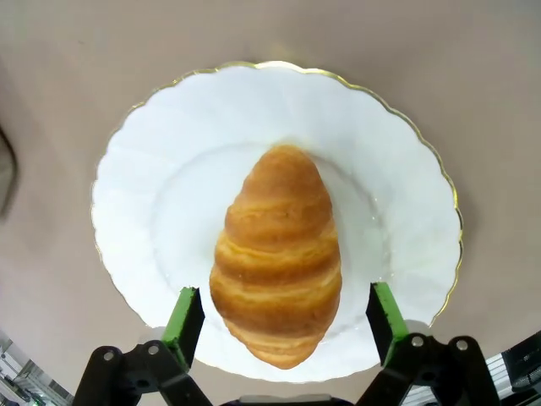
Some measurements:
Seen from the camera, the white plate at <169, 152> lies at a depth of 6 inches.
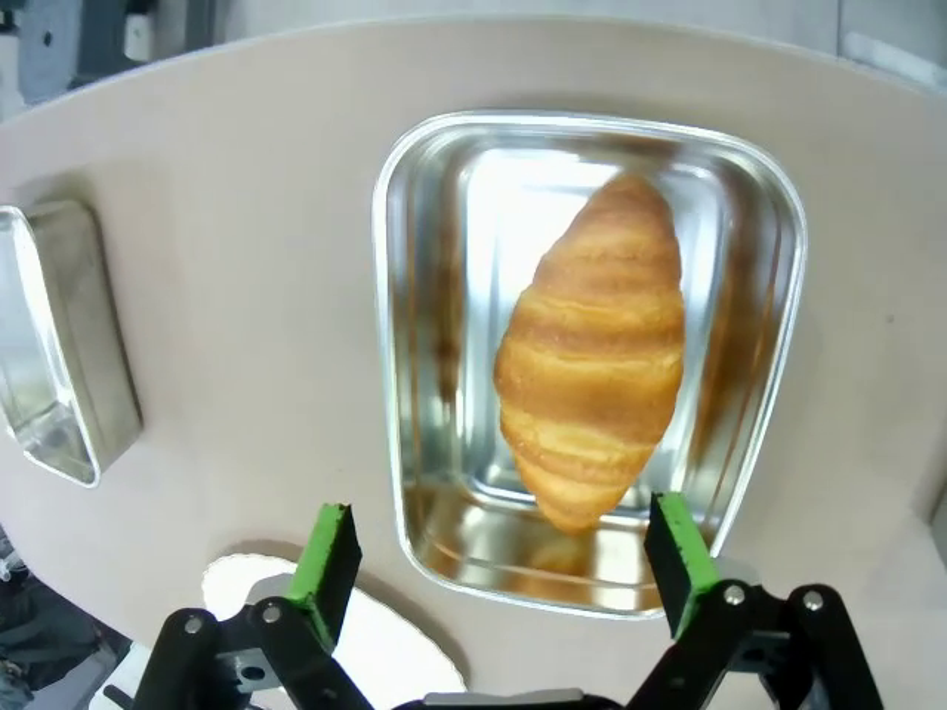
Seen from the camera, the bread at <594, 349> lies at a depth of 7 inches.
